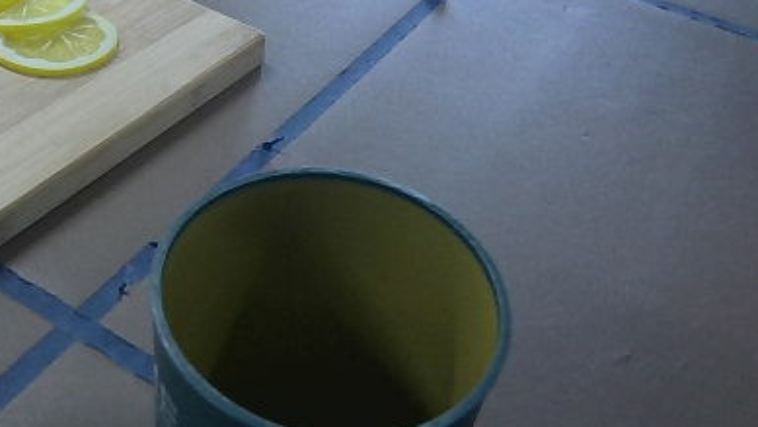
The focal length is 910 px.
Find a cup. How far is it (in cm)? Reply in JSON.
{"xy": [332, 318], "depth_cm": 26.3}
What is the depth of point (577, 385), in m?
0.312
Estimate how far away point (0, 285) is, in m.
0.326
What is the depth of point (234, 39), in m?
0.441
